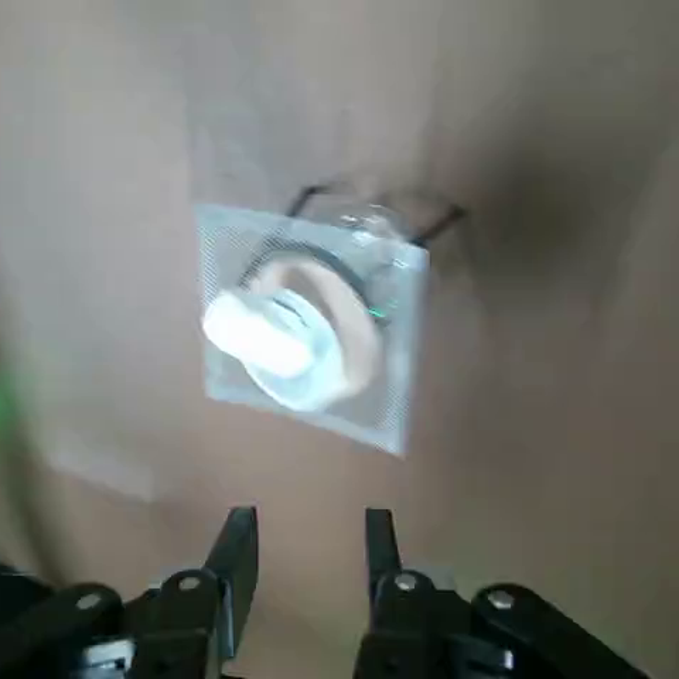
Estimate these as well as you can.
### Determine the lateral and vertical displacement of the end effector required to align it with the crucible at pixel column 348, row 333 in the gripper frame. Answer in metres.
right 0.011 metres, then up 0.043 metres

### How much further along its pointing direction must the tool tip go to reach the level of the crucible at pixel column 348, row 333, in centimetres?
roughly 13.9 centimetres

